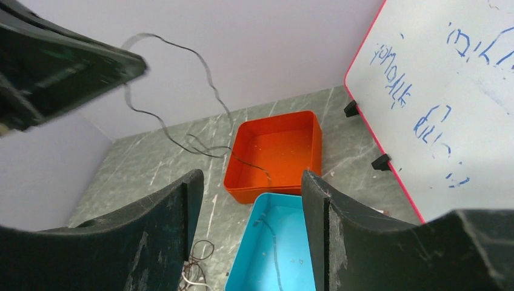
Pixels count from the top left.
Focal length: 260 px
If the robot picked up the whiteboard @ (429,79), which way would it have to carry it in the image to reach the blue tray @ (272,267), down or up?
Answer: Down.
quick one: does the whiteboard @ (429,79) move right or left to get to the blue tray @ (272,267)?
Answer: Left.
